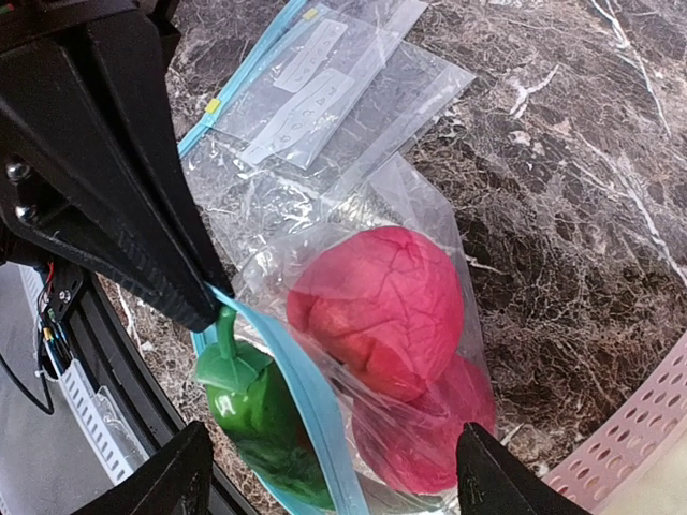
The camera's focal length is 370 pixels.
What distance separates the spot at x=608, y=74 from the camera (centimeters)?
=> approximately 21.2 cm
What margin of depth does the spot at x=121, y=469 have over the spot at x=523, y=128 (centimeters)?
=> approximately 3.8 cm
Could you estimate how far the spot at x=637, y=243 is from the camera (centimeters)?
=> approximately 18.8 cm
